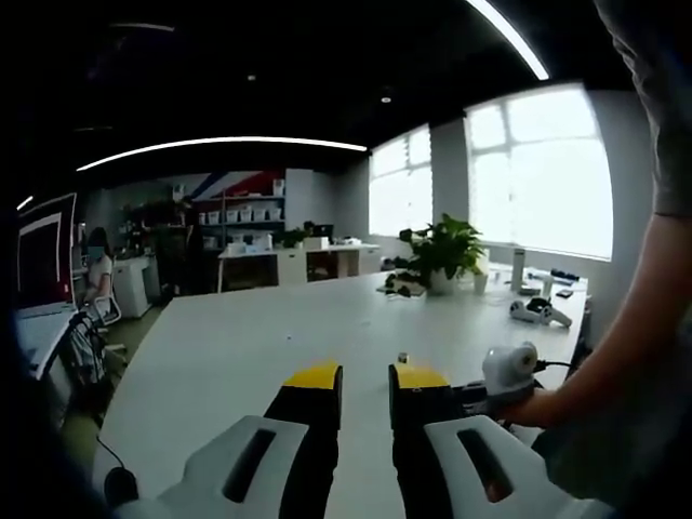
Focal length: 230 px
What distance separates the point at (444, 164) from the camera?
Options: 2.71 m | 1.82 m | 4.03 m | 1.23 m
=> 2.71 m
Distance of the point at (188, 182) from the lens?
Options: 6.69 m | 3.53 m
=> 3.53 m
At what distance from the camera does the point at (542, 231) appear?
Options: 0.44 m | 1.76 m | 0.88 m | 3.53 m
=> 1.76 m
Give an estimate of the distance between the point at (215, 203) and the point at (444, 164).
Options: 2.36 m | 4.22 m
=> 4.22 m
